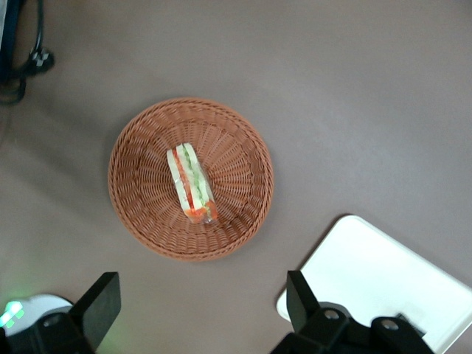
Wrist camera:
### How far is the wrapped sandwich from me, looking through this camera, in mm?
Looks like 439 millimeters.

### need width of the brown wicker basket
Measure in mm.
That'd be about 289 millimeters.

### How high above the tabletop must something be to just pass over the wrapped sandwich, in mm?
Its top is 133 millimeters up.

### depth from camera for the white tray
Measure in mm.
I'd say 591 millimeters.

